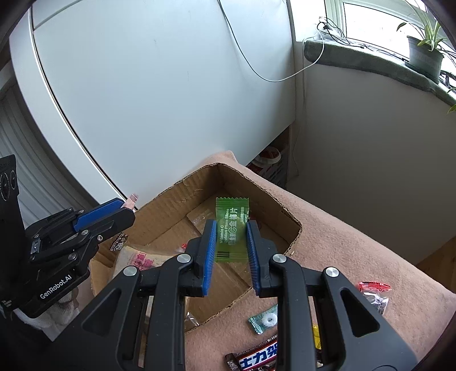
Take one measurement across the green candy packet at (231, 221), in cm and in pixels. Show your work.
Real size ≈ 4.6 cm
Opposite edges: (231, 262), (232, 197)
Size in the image = √((232 - 231)² + (262 - 197)²) = 65 px
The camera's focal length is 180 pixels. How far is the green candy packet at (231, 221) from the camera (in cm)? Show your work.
Depth = focal length × real size / size in the image = 180 × 4.6 / 65 = 12.7 cm
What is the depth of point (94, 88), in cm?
16.2
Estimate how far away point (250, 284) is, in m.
0.187
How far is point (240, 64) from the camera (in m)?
0.330
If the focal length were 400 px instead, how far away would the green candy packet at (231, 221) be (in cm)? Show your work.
Depth = focal length × real size / size in the image = 400 × 4.6 / 65 = 28.3 cm
